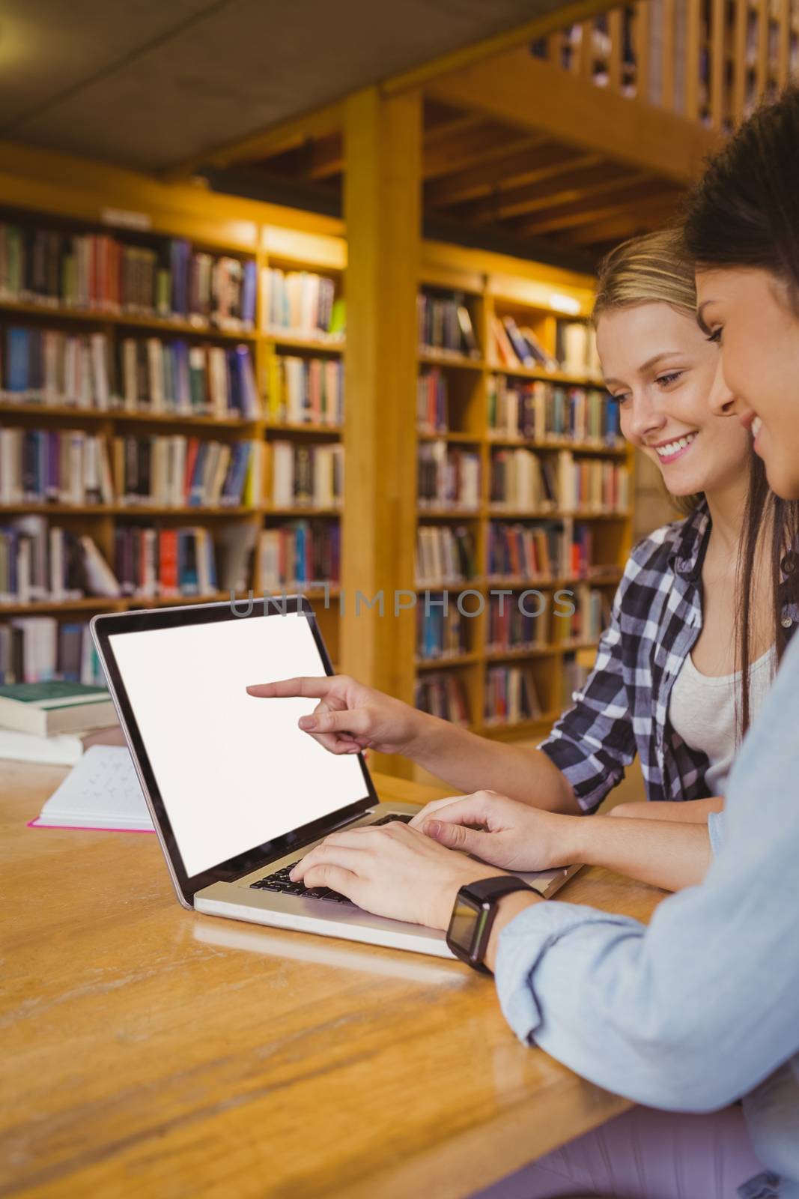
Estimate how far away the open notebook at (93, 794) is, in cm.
125.2
